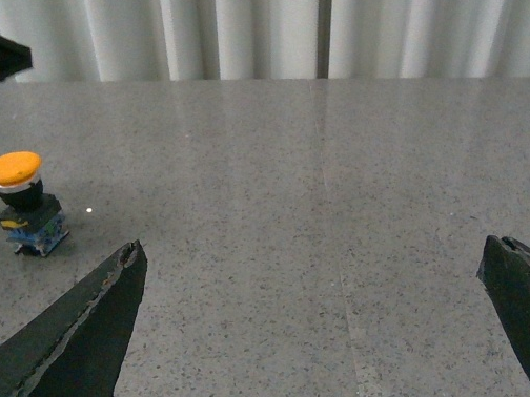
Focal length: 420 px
Which image half, right or left, should the arm drop a lid in so it is on the other side from the round yellow cap located at column 13, row 168?
Options: left | right
right
Which half of the picture (right or left) would you mask so that the round yellow cap located at column 13, row 168 stays visible?
Options: left | right
right
